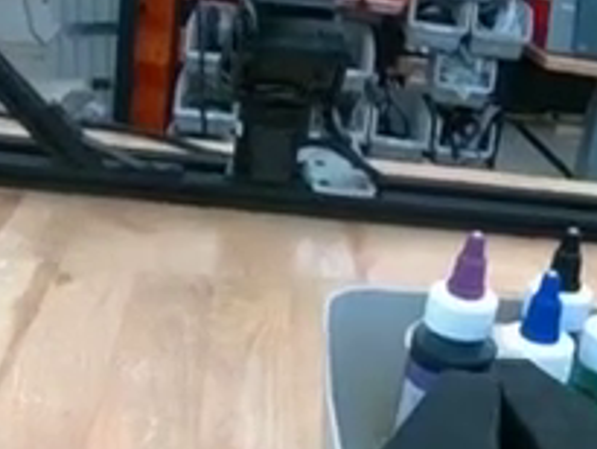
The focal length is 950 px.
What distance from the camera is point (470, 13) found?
2210mm

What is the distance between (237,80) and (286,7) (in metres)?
0.065

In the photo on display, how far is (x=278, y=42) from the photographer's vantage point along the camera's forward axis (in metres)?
0.682

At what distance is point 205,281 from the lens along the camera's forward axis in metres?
0.595

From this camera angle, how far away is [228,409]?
457 mm

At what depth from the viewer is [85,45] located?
2753 millimetres

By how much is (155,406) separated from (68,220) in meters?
0.249

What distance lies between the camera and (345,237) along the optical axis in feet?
2.286

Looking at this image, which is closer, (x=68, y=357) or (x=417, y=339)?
(x=417, y=339)

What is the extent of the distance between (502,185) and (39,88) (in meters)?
0.406

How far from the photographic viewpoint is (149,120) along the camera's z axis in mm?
2669

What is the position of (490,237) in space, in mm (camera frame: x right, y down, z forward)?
(153, 10, 730)

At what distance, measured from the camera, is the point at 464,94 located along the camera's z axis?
2.265 m

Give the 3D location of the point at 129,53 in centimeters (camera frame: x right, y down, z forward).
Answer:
(-45.1, -46.4, 263.4)

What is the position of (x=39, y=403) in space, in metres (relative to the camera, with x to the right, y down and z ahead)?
(-0.117, 0.082, 0.445)

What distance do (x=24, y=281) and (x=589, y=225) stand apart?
43.6cm

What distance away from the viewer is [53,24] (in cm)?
281.1

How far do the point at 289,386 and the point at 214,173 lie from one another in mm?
295

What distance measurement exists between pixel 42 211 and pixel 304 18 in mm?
231
